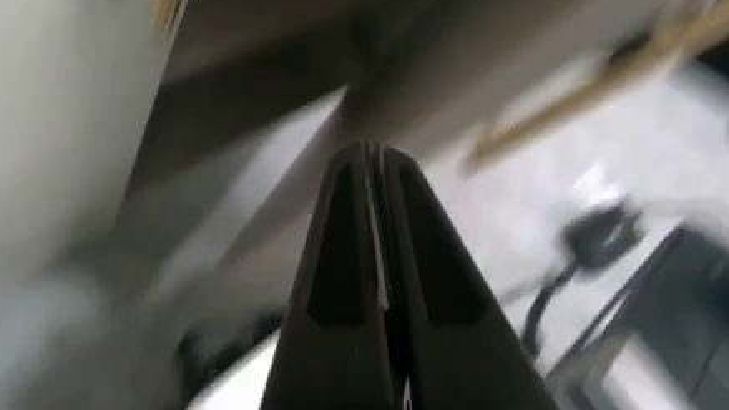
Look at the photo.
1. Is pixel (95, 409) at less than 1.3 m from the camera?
yes
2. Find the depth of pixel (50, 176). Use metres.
0.405 m
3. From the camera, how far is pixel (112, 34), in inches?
11.3 in
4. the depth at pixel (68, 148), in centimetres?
38.0 cm
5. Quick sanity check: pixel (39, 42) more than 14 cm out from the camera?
yes
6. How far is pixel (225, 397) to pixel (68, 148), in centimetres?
25.5 cm
